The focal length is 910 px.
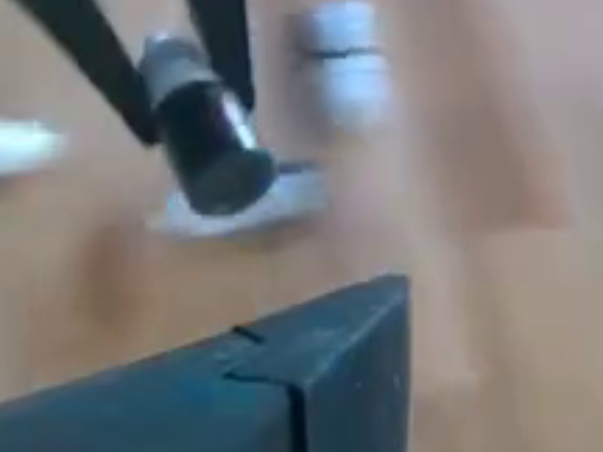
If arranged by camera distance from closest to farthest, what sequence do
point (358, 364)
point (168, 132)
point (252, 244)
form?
1. point (358, 364)
2. point (168, 132)
3. point (252, 244)

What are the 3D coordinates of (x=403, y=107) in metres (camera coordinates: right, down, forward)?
(0.038, -0.043, 0.325)

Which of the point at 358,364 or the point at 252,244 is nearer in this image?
the point at 358,364

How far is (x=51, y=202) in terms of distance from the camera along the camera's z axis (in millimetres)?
308

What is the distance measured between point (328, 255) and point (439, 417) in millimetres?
64

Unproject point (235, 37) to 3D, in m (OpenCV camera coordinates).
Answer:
(-0.014, -0.042, 0.205)

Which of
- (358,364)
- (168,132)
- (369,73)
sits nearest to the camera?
(358,364)

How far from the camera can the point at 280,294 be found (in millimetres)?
298

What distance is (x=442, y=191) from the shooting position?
314 millimetres

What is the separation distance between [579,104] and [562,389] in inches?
4.28

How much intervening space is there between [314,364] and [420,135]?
0.256 meters

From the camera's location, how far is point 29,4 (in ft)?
0.607

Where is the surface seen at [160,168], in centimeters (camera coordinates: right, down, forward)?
(-4.5, -2.0, 31.3)

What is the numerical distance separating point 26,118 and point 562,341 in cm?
19.4

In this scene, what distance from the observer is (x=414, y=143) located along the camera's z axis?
0.320m

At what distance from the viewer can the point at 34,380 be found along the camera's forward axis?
0.286 meters

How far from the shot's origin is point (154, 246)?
30.3 centimetres

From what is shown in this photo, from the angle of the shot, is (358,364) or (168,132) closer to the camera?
(358,364)

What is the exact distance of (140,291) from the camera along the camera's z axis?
0.297 meters

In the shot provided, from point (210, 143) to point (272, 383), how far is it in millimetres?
139

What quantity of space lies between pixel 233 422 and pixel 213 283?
242 mm

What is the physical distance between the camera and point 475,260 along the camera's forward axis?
304 mm
